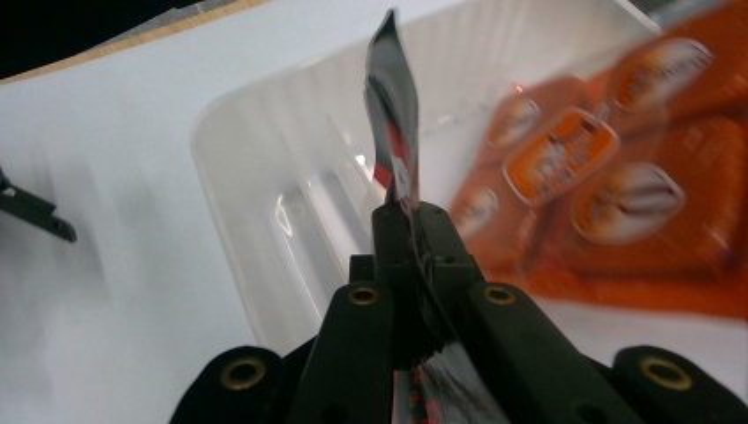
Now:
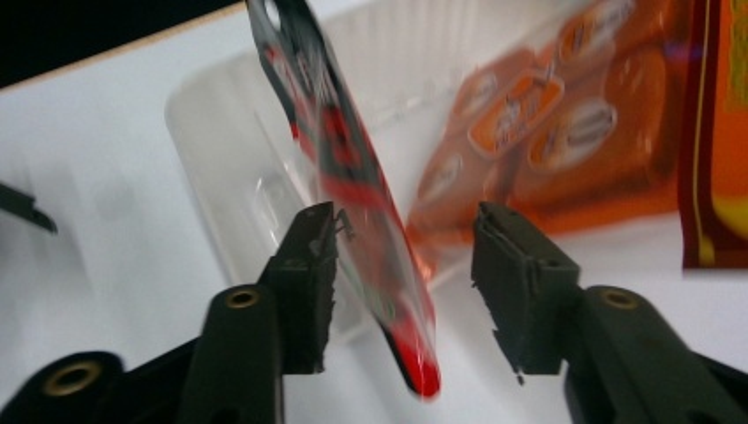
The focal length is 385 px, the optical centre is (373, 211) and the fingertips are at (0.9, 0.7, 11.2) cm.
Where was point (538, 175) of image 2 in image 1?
[585, 240]
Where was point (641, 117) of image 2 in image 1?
[711, 202]
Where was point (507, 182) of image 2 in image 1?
[547, 238]
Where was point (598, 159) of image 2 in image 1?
[657, 242]
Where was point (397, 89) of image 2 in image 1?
[429, 105]
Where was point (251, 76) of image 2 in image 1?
[279, 103]
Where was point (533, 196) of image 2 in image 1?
[579, 264]
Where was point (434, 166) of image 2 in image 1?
[464, 199]
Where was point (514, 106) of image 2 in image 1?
[557, 148]
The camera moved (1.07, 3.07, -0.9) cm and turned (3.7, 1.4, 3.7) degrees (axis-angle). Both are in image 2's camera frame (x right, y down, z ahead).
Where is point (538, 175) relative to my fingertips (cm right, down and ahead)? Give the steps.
Same point in image 1: (585, 240)
Lens distortion: small
Without the rotation = (585, 240) rotated by (-3.7, -1.4, -3.7) degrees = (576, 251)
Shift in y = 251 - 175 = 76 px
Pixels from centre = 251 - 211 = 40 px
Depth = (focal length × move down - pixels from centre × move ahead) / shift = (385 × 3.07 - 40 × (-0.9)) / 76 = (1181.95 - (-36)) / 76 = 1217.95 / 76 = 16.0 cm
Right of the camera = (x - centre x) × depth / focal length = (538 - 373) × 16.0 / 385 = 6.9 cm
Down from the camera = (y - centre y) × depth / focal length = (175 - 211) × 16.0 / 385 = -1.5 cm
From the fingertips = (right, down, depth) - fingertips = (6.9, -1.5, 16.0) - (0.9, 0.7, 11.2) = (6.0, -2.2, 4.8) cm
Between the fingers? no
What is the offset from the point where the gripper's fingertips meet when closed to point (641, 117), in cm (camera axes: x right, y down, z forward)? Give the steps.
Same point in image 1: (711, 202)
Lens distortion: small
Without the rotation = (711, 202) rotated by (-3.7, -1.4, -3.7) degrees = (694, 206)
Shift in y = 206 - 117 = 89 px
Pixels from centre = 206 - 211 = -5 px
Depth = (focal length × move down - pixels from centre × move ahead) / shift = (385 × 3.07 - (-5) × (-0.9)) / 89 = (1181.95 - 4.5) / 89 = 1177.45 / 89 = 13.2 cm
Right of the camera ≈ 9.3 cm
Down from the camera ≈ -3.3 cm
From the fingertips = (right, down, depth) - fingertips = (9.3, -3.3, 13.2) - (0.9, 0.7, 11.2) = (8.4, -4.0, 2.0) cm
Between the fingers? no
